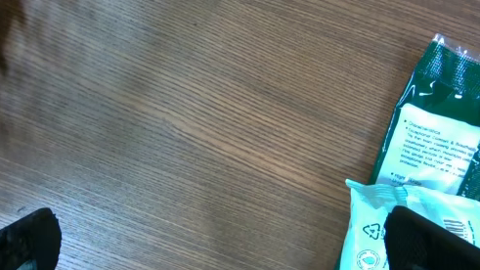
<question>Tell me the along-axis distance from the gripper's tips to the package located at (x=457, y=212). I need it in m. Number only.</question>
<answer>0.070</answer>
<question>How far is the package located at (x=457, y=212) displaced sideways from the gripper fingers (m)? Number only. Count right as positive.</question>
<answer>+0.137</answer>
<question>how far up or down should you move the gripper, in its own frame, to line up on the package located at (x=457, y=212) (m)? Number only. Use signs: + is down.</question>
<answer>+0.061</answer>
